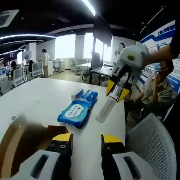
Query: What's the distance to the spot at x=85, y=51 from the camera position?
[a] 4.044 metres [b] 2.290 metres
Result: [a] 4.044 metres
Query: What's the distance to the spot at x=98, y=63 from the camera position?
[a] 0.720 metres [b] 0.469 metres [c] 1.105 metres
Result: [c] 1.105 metres
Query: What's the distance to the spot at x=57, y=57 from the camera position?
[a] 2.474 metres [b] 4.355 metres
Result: [b] 4.355 metres
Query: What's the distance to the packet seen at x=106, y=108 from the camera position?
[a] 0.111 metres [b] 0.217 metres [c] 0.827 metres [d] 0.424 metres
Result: [b] 0.217 metres
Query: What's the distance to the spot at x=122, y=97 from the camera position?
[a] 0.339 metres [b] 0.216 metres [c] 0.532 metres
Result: [b] 0.216 metres
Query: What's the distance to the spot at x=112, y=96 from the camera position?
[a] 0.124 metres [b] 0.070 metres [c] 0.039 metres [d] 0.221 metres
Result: [d] 0.221 metres
